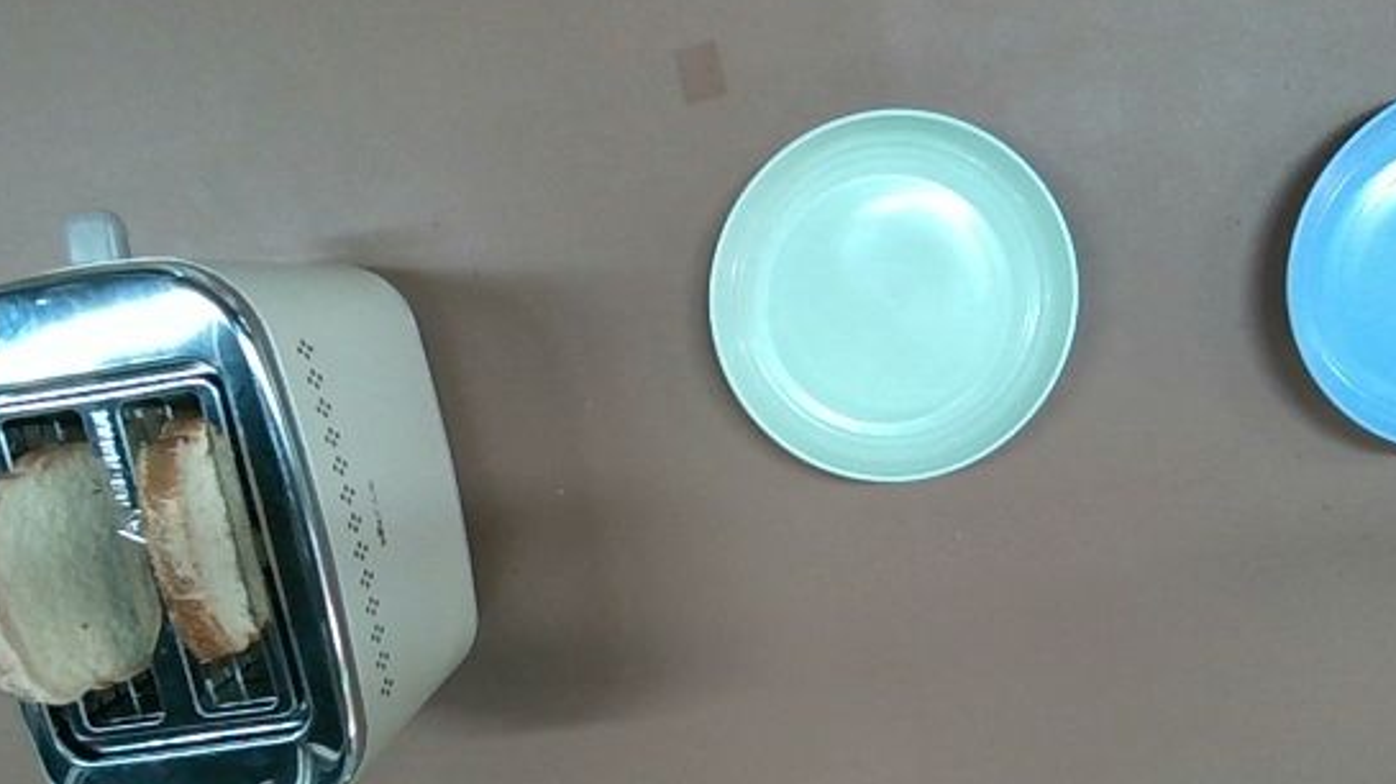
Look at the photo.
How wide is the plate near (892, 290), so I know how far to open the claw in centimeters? 19.9
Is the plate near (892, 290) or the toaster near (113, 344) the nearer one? toaster
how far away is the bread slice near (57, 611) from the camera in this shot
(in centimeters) 40.1
